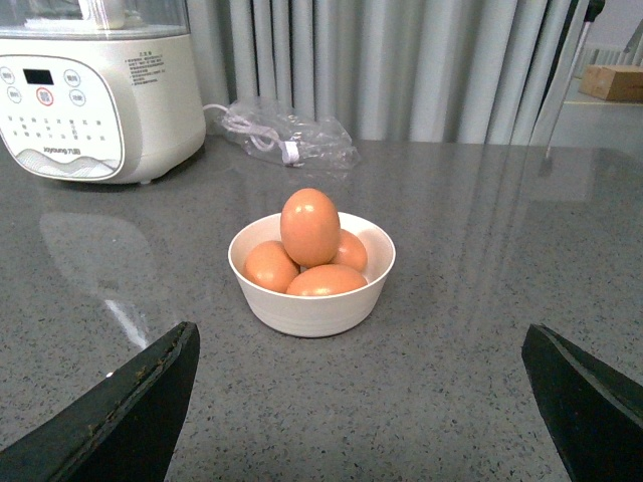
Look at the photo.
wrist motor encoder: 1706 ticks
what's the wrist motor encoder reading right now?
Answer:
the wrist motor encoder reads 1706 ticks.
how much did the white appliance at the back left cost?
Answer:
i can't tell what it cost from a photo.
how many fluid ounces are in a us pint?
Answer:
16 fluid ounces
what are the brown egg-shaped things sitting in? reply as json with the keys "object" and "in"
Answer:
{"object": "brown egg-shaped things", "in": "white bowl"}
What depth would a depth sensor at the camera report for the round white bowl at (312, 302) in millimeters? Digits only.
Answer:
241
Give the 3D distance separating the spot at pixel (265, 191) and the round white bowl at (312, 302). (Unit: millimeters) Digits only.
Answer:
284
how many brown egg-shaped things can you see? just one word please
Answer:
four
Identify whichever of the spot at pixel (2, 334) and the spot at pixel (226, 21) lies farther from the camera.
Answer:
spot at pixel (226, 21)
